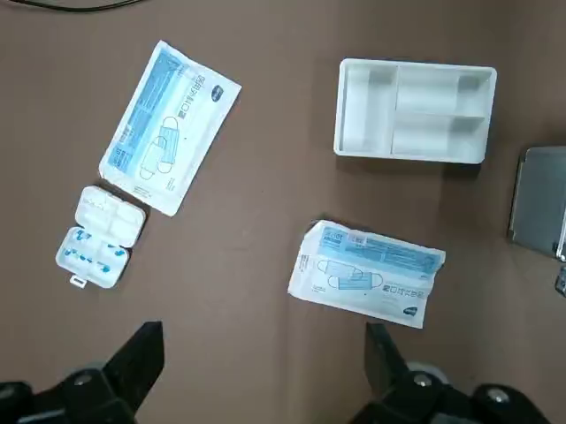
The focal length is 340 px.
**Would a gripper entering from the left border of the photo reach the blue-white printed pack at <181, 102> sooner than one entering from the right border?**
yes

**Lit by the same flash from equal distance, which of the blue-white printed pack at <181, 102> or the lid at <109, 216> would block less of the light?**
the lid

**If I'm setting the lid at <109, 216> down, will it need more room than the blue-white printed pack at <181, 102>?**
no

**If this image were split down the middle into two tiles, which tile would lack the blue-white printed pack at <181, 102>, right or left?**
right

